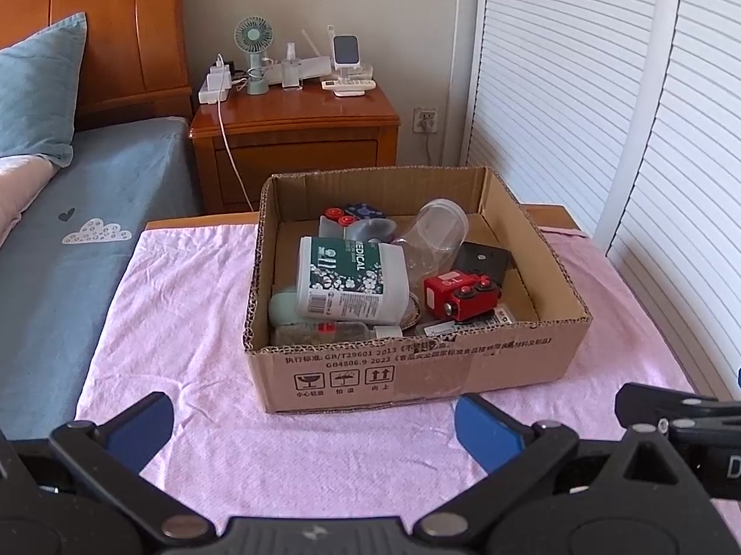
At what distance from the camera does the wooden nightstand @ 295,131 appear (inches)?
36.8 in
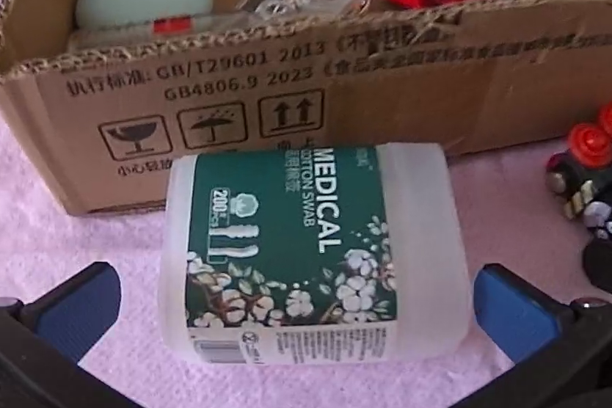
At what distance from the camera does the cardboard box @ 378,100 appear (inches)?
6.7 in
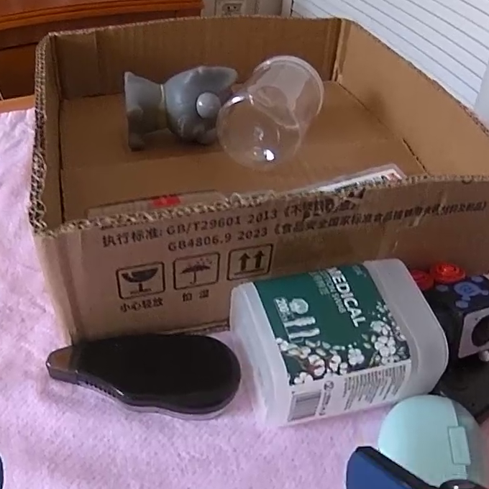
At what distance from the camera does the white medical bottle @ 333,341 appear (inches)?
8.3 in
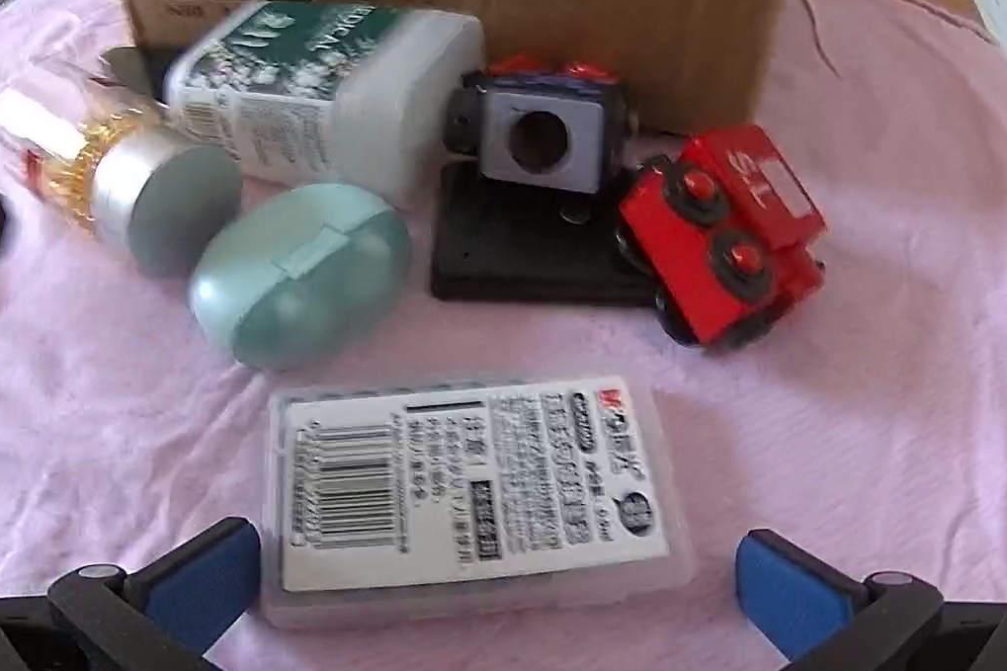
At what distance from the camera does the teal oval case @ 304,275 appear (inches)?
6.7 in
